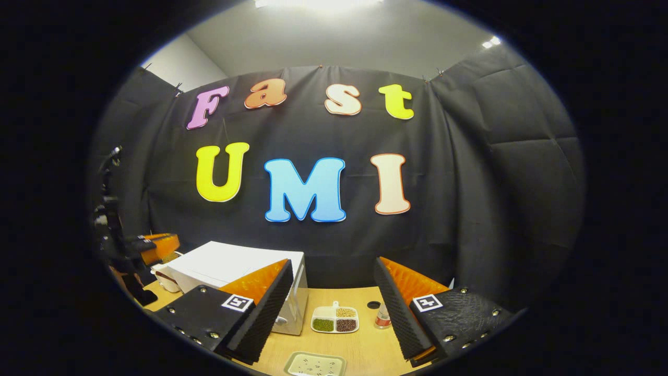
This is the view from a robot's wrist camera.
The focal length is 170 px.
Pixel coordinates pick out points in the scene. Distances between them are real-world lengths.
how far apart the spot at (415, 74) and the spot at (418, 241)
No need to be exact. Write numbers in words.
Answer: one hundred eighteen centimetres
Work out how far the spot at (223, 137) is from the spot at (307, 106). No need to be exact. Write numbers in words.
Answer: forty-four centimetres
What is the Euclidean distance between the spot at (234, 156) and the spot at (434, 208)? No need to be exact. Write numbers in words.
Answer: ninety-seven centimetres
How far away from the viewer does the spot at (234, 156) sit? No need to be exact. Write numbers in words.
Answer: sixty-four centimetres
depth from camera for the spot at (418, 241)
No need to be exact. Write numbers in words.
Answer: seventy-one centimetres
